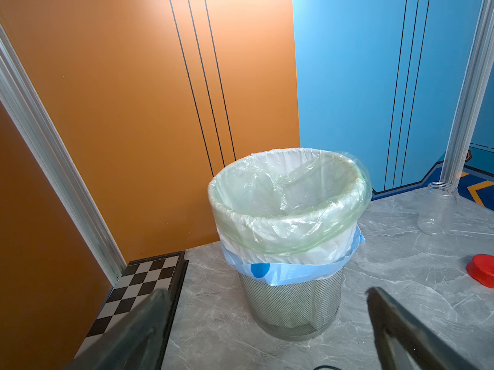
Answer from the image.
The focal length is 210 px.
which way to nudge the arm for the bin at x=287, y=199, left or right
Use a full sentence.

To reach the bin at x=287, y=199, the hand has to go right.

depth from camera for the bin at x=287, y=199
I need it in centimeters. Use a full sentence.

Seen from the camera, the bin at x=287, y=199 lies at a depth of 49.7 centimetres.

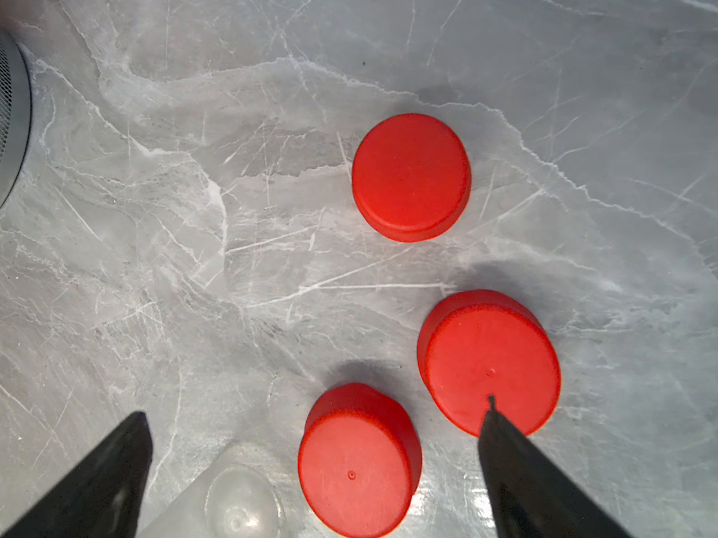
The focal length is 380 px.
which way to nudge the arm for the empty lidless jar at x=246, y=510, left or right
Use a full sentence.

To reach the empty lidless jar at x=246, y=510, the hand has to go left.

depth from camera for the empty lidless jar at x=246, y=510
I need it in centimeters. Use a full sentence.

Seen from the camera, the empty lidless jar at x=246, y=510 lies at a depth of 25.5 centimetres.

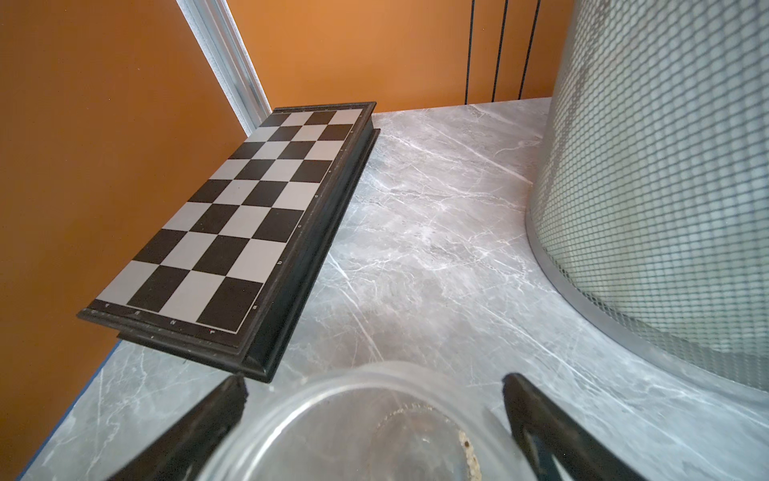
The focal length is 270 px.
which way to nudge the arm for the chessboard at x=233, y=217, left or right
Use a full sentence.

To reach the chessboard at x=233, y=217, the hand has to go left.

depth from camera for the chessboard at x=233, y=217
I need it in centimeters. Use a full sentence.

Seen from the camera, the chessboard at x=233, y=217 lies at a depth of 25.1 centimetres.

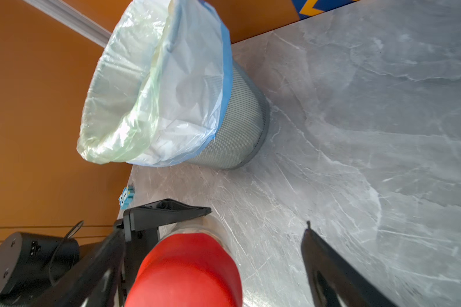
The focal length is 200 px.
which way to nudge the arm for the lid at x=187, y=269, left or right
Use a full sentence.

To reach the lid at x=187, y=269, the hand has to go left.

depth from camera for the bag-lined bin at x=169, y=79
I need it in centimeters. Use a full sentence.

Seen from the camera, the bag-lined bin at x=169, y=79 lies at a depth of 21.0 centimetres.

